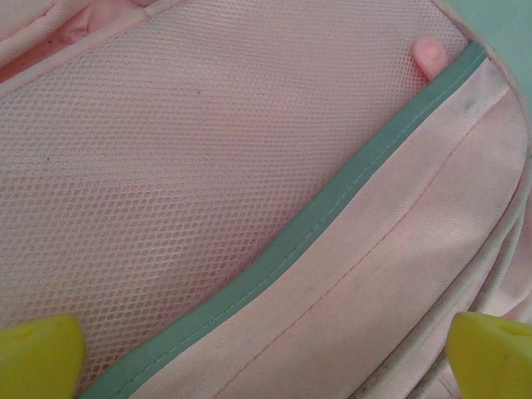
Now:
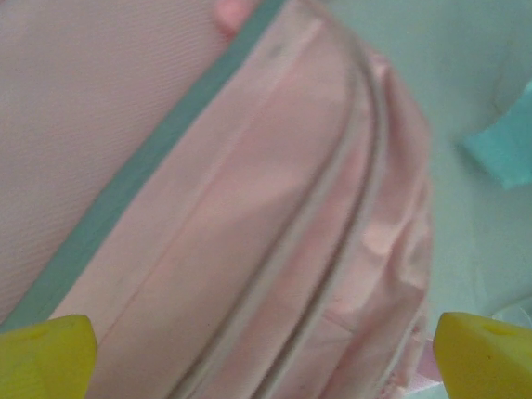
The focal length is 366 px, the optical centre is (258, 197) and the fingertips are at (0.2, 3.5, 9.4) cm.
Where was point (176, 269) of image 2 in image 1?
[358, 289]
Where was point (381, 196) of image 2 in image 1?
[509, 267]
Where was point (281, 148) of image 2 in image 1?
[464, 198]
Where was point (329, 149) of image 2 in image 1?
[501, 213]
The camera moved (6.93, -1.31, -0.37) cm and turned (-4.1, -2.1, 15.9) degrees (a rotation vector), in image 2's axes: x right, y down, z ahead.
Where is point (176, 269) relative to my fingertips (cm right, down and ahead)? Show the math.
Match in image 1: (358, 289)
Lens distortion: small
Without the rotation = (358, 289) rotated by (4.1, 2.1, -15.9) degrees = (389, 230)
Parallax in x = 389 - 176 = 213 px
Pixels from centre = 389 - 258 = 131 px
Depth = (focal length * move right - pixels from centre * move ahead) / parallax = (366 * 6.93 - 131 * (-0.37)) / 213 = (2536.38 - (-48.47)) / 213 = 2584.85 / 213 = 12.1 cm
Right of the camera = (x - centre x) * depth / focal length = (176 - 258) * 12.1 / 366 = -2.7 cm
Down from the camera = (y - centre y) * depth / focal length = (269 - 197) * 12.1 / 366 = 2.4 cm
From the fingertips = (right, down, depth) - fingertips = (-2.7, 2.4, 12.1) - (0.2, 3.5, 9.4) = (-2.9, -1.1, 2.7) cm
Between the fingers? no
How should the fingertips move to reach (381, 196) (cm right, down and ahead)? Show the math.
Match in image 1: (509, 267)
Lens distortion: small
Without the rotation = (509, 267) rotated by (4.1, 2.1, -15.9) degrees = (534, 167)
Parallax in x = 534 - 381 = 153 px
Pixels from centre = 534 - 258 = 276 px
Depth = (focal length * move right - pixels from centre * move ahead) / parallax = (366 * 6.93 - 276 * (-0.37)) / 153 = (2536.38 - (-102.12)) / 153 = 2638.5 / 153 = 17.2 cm
Right of the camera = (x - centre x) * depth / focal length = (381 - 258) * 17.2 / 366 = 5.8 cm
Down from the camera = (y - centre y) * depth / focal length = (196 - 197) * 17.2 / 366 = 0.0 cm
From the fingertips = (right, down, depth) - fingertips = (5.8, 0.0, 17.2) - (0.2, 3.5, 9.4) = (5.6, -3.5, 7.8) cm
Between the fingers? no
